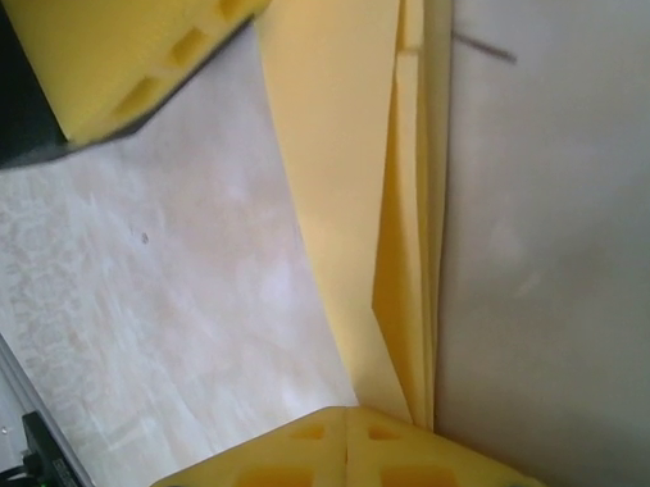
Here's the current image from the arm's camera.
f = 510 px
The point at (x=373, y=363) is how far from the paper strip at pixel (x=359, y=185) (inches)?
1.2 inches.
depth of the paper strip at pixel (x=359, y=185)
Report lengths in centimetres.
7.7 centimetres.
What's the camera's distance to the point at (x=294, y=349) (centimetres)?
10.5 centimetres.
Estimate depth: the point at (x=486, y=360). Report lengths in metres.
0.069 metres.
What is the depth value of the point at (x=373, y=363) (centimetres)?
8.3 centimetres.
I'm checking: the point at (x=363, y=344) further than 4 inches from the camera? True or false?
False.
